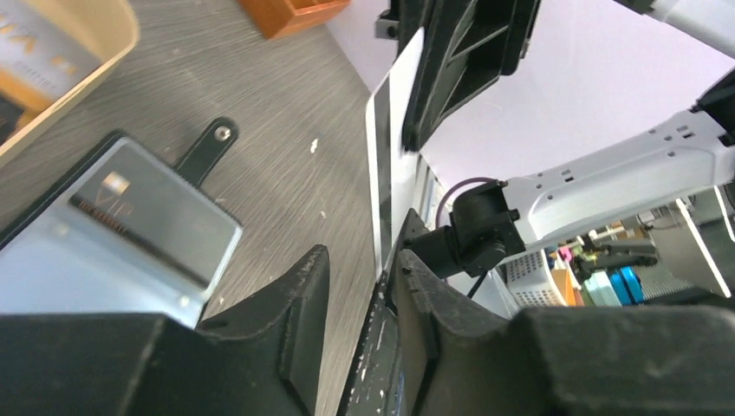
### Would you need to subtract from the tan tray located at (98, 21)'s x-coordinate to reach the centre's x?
No

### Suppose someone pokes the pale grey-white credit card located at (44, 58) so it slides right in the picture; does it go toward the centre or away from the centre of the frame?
Toward the centre

